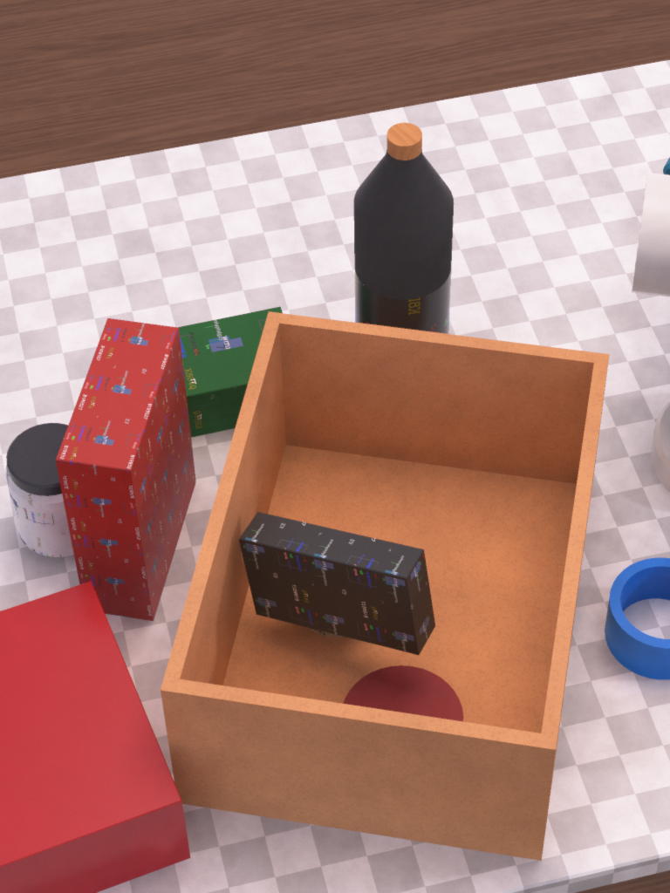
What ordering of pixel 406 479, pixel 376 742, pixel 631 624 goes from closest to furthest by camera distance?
1. pixel 376 742
2. pixel 631 624
3. pixel 406 479

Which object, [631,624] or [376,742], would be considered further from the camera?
[631,624]

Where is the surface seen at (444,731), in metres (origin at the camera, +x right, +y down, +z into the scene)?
(0.081, 0.212, 1.504)

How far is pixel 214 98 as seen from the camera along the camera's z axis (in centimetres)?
322.8

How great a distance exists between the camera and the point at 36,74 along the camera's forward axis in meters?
3.274

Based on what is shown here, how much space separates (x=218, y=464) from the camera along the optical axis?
1891 millimetres

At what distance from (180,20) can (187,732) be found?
2016 mm

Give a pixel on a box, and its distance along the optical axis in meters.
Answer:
(338, 582), 1.656 meters

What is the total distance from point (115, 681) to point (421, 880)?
0.292m

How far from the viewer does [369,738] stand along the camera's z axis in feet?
5.013

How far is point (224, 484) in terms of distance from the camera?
1.658 meters

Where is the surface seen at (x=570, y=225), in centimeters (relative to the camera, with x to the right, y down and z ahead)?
(24.2, -22.8, 208.7)

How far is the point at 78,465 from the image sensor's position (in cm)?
162.4

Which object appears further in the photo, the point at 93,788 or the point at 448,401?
the point at 448,401

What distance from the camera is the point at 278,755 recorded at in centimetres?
157.3

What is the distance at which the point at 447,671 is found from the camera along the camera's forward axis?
1.736 m

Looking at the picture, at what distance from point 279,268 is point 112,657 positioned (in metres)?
0.555

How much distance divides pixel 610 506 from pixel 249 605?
1.133 ft
